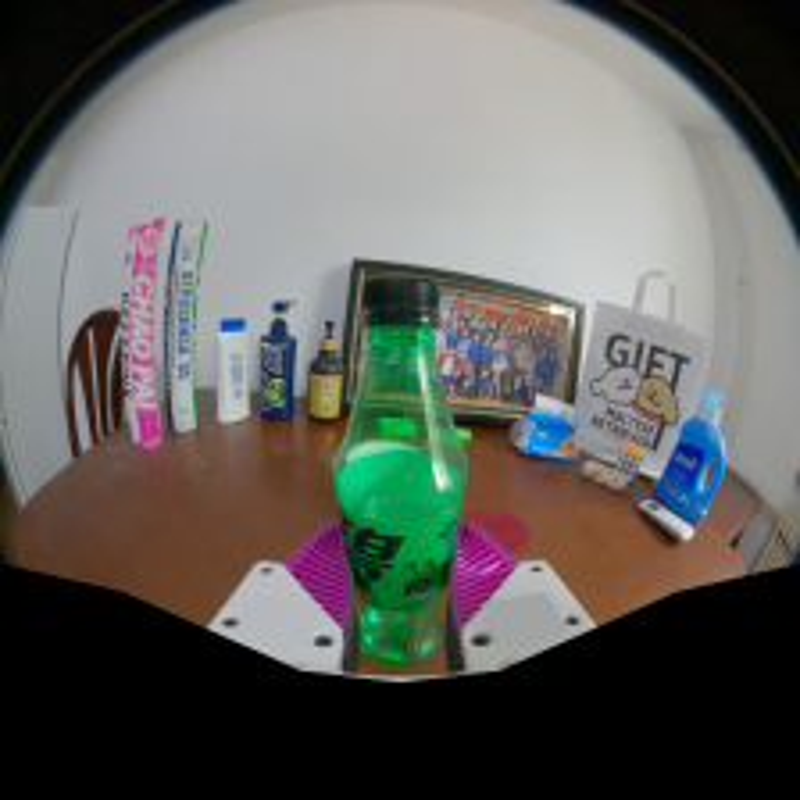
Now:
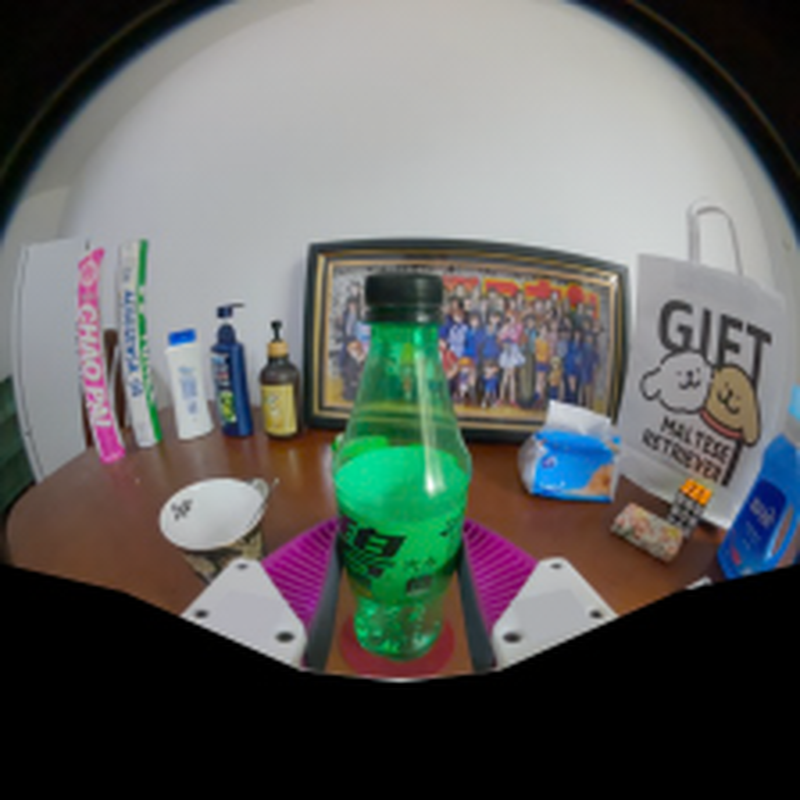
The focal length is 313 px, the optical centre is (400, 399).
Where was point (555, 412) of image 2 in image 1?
[539, 401]
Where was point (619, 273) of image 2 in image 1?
[577, 309]
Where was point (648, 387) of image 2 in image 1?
[595, 388]
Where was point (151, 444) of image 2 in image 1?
[189, 429]
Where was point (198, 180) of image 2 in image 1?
[228, 169]
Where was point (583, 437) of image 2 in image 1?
[556, 418]
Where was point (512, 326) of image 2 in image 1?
[501, 342]
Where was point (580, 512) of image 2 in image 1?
[557, 465]
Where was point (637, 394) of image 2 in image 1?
[587, 392]
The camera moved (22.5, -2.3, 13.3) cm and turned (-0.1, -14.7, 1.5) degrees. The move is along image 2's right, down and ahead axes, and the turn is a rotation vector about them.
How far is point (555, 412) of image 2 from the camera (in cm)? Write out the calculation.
In image 1: (539, 401)
Lens distortion: too large to triangulate
Estimated depth ≈ 37.0 cm
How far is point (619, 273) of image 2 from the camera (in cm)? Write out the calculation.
In image 1: (577, 309)
Lens distortion: too large to triangulate
Estimated depth ≈ 43.9 cm
